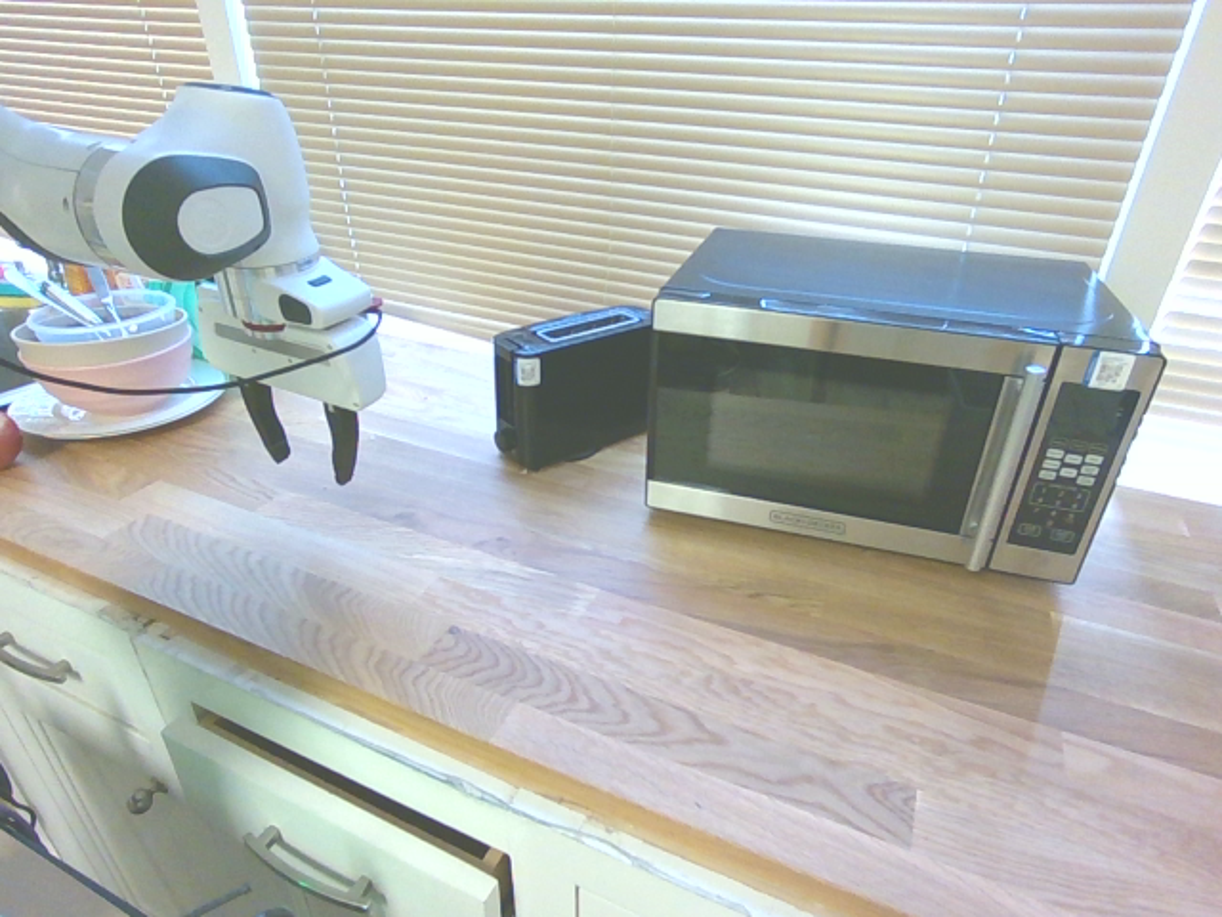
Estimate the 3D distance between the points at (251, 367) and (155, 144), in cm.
22.7
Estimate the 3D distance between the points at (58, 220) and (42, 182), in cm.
2.7
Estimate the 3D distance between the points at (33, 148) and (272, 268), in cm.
16.6
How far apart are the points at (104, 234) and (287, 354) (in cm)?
17.6
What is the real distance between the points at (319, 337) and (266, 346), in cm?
8.4
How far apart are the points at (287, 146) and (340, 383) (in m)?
0.190
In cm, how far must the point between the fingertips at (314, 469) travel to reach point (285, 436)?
4.7
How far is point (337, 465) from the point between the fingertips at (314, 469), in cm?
5.3
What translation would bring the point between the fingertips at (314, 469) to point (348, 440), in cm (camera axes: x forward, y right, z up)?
-4.5, 5.0, 2.8
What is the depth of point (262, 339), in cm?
67.9
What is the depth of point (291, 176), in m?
0.597
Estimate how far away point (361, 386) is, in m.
0.649
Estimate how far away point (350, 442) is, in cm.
71.9
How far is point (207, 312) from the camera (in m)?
0.692
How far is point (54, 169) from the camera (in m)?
0.521
